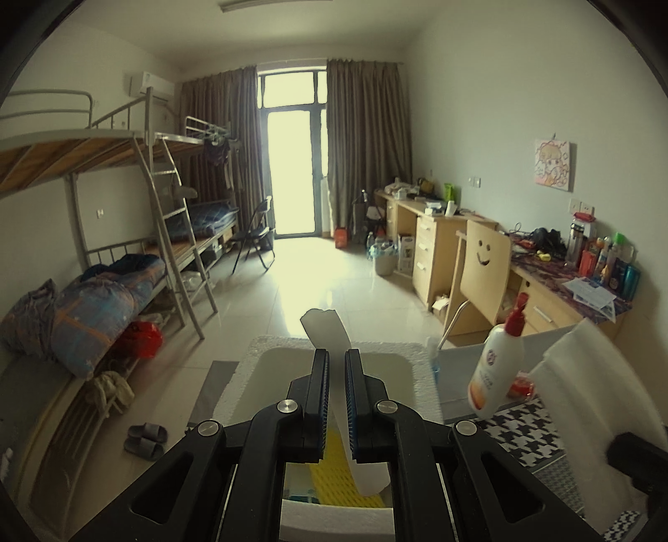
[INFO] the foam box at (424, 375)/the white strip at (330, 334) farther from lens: the foam box
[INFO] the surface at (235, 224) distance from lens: 323.0 cm
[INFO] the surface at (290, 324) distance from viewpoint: 183.4 cm
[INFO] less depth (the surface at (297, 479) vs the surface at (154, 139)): the surface at (297, 479)
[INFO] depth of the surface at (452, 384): 37.8 cm
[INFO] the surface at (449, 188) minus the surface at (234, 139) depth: -67.9 cm
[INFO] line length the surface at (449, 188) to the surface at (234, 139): 280.2 cm
